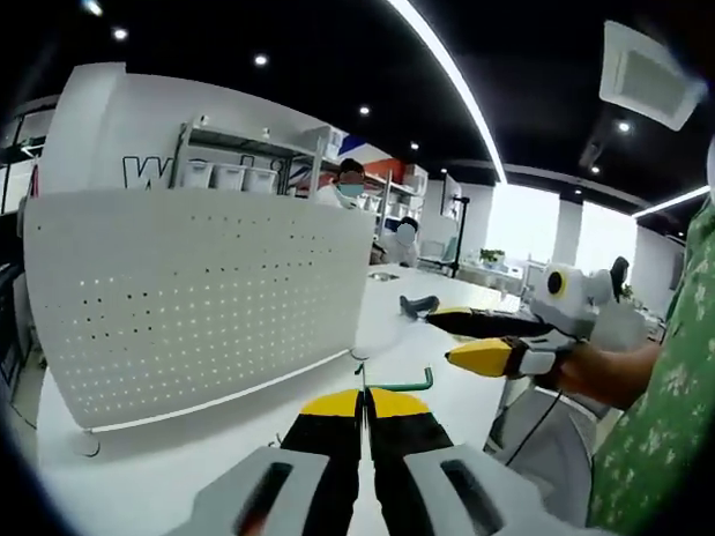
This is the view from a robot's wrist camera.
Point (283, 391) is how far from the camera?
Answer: 442 mm
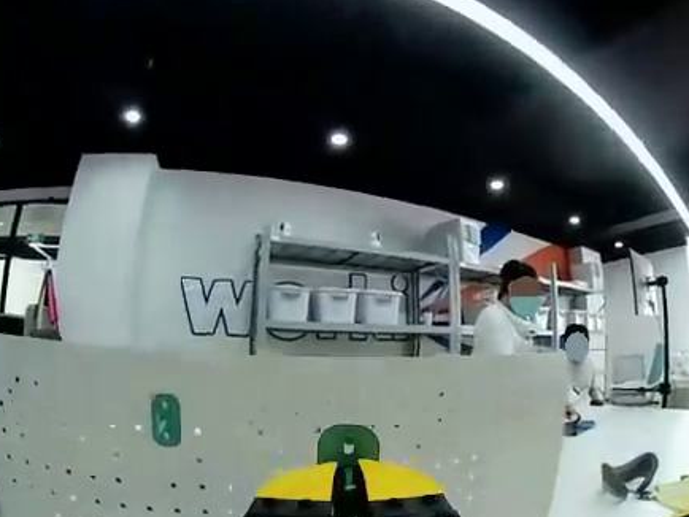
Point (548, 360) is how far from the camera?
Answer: 376 mm
